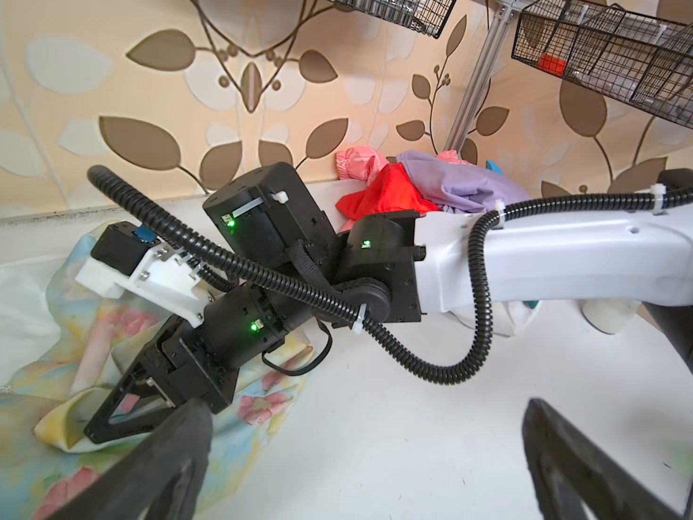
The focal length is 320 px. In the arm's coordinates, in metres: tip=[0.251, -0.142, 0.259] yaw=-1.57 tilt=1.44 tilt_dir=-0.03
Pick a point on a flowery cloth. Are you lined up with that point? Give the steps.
Flowery cloth: pixel (7, 456)
Spot straight below the gripper: below the picture
Error right in the picture ≈ -0.228 m
Error up in the picture ≈ 0.065 m
Picture right, in the arm's axes = (cos(yaw), sin(yaw)) = (cos(-1.57), sin(-1.57)) = (0.001, -1.000)
Picture up, in the arm's axes = (-sin(yaw), cos(yaw)) = (1.000, 0.001)
Move = error right × picture right + error up × picture up = -0.228 × (0.001, -1.000) + 0.065 × (1.000, 0.001) = (0.065, 0.228) m
Goal = tip + move = (0.251, -0.142) + (0.065, 0.228) = (0.316, 0.086) m
Length of the move = √(0.065² + 0.228²) = 0.237 m
Lined up (within 0.02 m)? 0.237 ≥ 0.02, so no
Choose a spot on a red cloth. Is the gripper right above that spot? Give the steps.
Red cloth: pixel (389, 195)
Spot straight below the gripper: below the picture
Error right in the picture ≈ 0.075 m
Error up in the picture ≈ 0.416 m
Picture right, in the arm's axes = (cos(yaw), sin(yaw)) = (cos(-1.57), sin(-1.57)) = (0.001, -1.000)
Picture up, in the arm's axes = (-sin(yaw), cos(yaw)) = (1.000, 0.001)
Move = error right × picture right + error up × picture up = 0.075 × (0.001, -1.000) + 0.416 × (1.000, 0.001) = (0.416, -0.075) m
Goal = tip + move = (0.251, -0.142) + (0.416, -0.075) = (0.667, -0.217) m
Length of the move = √(0.416² + (-0.075)²) = 0.423 m
Lined up (within 0.02 m)? 0.423 ≥ 0.02, so no
